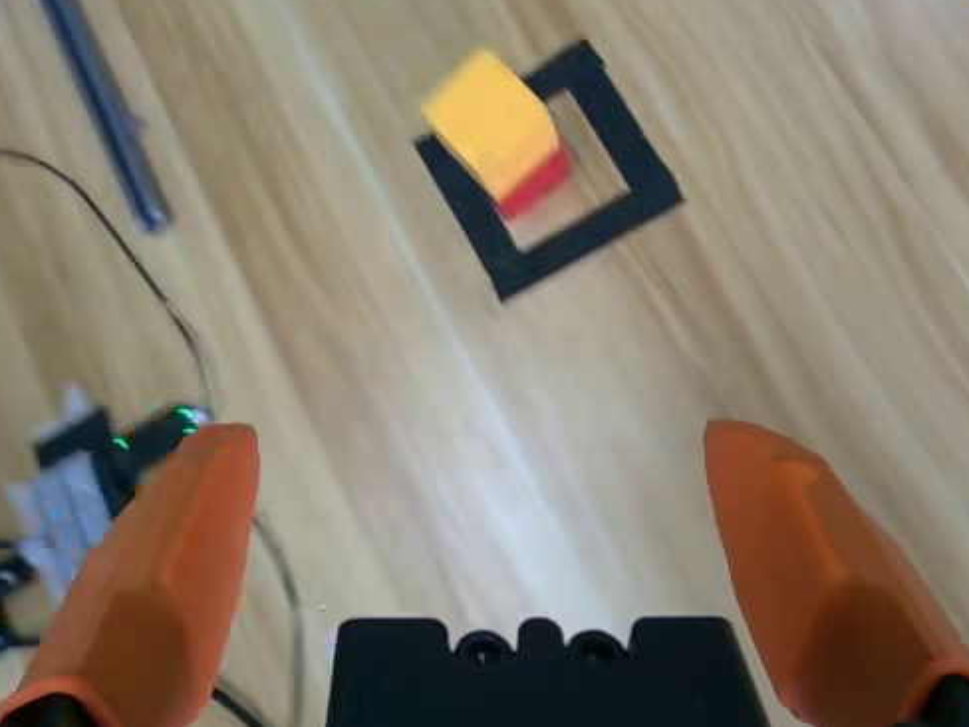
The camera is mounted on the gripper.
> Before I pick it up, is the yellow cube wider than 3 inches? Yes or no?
no
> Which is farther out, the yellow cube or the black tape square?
black tape square
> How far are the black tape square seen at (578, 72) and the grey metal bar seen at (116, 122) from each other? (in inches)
10.4
